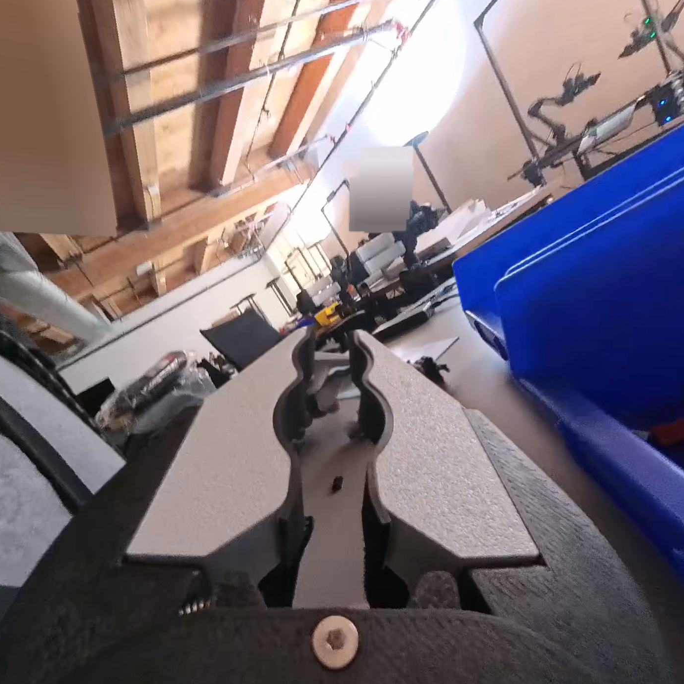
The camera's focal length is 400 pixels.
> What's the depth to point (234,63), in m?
3.89
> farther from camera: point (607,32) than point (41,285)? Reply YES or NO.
NO.
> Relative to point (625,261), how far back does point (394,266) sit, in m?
1.82
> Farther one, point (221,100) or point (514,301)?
point (221,100)
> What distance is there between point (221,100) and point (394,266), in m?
3.77
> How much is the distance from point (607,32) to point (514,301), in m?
3.79
